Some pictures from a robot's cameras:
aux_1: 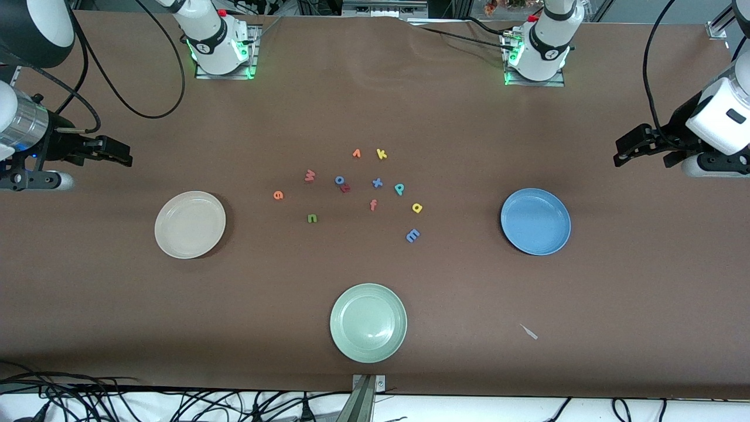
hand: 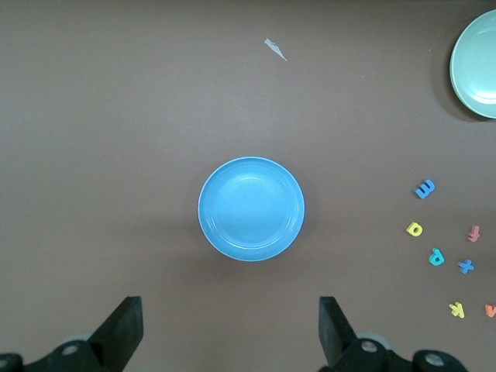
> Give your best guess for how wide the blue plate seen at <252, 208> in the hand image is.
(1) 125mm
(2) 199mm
2
